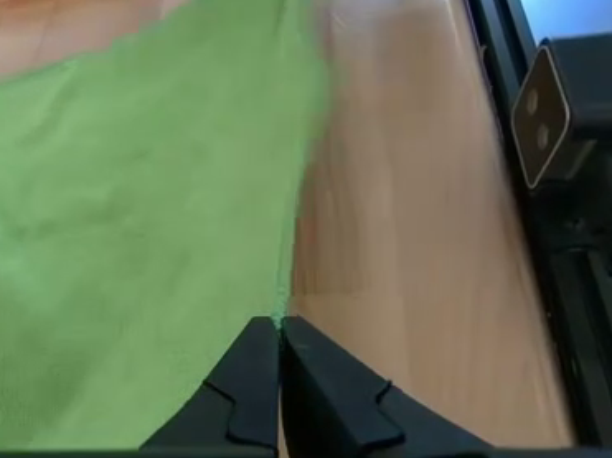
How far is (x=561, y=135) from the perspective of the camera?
0.20 meters

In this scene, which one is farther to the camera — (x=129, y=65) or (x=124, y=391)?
(x=129, y=65)

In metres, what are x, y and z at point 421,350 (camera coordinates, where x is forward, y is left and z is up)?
(0.211, -0.043, -0.047)

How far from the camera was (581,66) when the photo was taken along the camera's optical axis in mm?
208

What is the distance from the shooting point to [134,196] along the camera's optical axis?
27.5 centimetres

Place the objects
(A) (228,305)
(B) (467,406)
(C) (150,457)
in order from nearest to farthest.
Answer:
1. (C) (150,457)
2. (B) (467,406)
3. (A) (228,305)

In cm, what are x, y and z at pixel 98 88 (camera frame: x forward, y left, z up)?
(32.9, 13.3, 9.1)

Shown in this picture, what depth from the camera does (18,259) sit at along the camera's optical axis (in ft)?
0.84

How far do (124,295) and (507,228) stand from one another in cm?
17.1

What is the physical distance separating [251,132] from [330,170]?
0.05m

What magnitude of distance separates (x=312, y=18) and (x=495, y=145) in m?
0.14

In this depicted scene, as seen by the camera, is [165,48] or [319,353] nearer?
[319,353]

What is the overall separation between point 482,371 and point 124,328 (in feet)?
0.48

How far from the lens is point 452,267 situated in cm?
23.0

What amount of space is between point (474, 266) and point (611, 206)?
0.05 metres

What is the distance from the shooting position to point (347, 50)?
319 millimetres

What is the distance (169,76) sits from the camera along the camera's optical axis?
1.069ft

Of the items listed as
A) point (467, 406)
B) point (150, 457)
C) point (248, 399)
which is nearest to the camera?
point (150, 457)

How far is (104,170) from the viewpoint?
289 mm

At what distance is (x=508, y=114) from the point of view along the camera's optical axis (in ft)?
0.89

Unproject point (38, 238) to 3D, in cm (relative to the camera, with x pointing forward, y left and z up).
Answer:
(26.6, 14.2, -0.4)

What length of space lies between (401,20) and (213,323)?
0.21 metres

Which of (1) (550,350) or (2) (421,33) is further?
(2) (421,33)
